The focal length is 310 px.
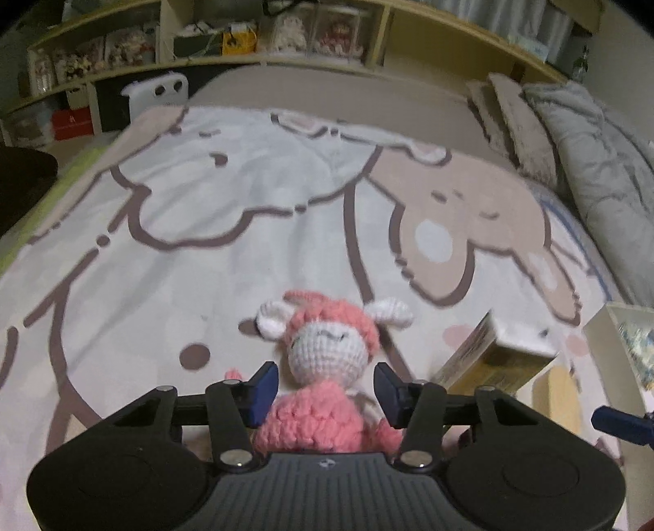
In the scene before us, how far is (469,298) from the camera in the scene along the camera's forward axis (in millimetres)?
263

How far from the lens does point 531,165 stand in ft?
1.90

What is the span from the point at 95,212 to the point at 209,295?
170mm

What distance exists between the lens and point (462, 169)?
1.420 feet

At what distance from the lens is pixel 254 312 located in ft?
0.69

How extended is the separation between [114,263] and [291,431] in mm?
195

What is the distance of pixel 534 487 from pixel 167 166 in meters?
0.39

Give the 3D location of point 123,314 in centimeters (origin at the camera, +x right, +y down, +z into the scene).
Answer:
(-14.2, 1.1, 17.8)

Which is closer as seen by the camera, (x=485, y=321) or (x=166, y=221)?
(x=485, y=321)

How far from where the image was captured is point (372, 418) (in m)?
0.18

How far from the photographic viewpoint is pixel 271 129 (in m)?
0.39

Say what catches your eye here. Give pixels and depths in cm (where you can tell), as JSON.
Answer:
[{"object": "red box", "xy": [73, 122]}, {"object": "cartoon-print blanket", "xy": [229, 213], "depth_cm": 26.7}]

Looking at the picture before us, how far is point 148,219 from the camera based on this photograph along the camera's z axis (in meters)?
0.24

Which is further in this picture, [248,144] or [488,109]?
[488,109]

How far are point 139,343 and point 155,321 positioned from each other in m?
0.02

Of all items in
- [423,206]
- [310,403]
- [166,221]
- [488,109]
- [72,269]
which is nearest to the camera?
[310,403]

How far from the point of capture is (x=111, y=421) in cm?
6.5

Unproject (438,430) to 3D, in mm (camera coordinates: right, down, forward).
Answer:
(29, 35, 71)
